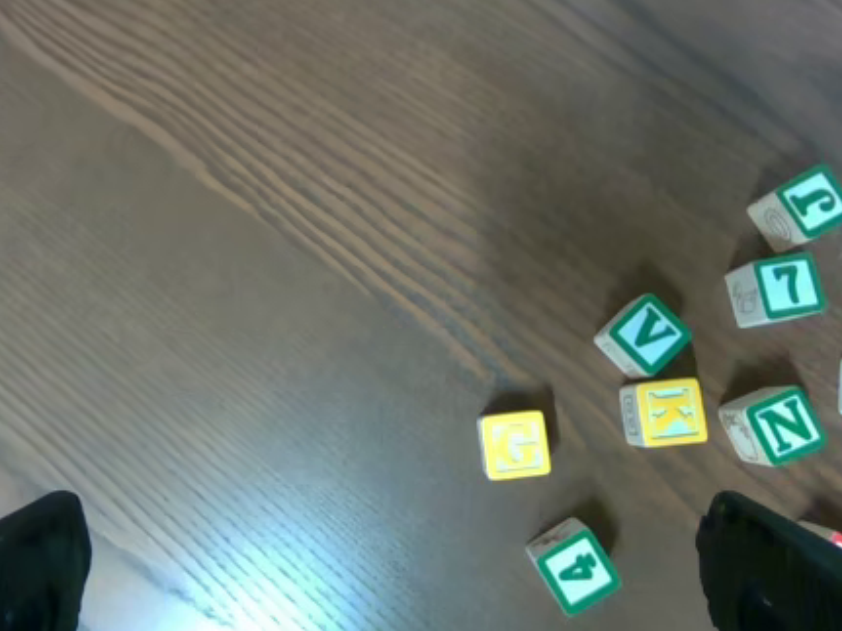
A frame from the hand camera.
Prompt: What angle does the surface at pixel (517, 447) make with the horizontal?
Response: About 2°.

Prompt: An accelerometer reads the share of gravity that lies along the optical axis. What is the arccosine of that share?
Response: About 9°.

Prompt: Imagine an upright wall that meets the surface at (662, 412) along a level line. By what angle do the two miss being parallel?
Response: About 88°.

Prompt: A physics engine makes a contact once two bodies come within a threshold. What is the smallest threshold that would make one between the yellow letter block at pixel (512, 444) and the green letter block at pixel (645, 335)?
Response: About 0.05 m.

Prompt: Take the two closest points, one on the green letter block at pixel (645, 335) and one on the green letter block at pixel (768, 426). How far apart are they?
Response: About 0.04 m.

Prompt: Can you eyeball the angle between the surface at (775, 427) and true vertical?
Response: About 88°.

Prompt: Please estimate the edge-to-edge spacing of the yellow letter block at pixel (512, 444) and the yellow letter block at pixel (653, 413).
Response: About 0.04 m.

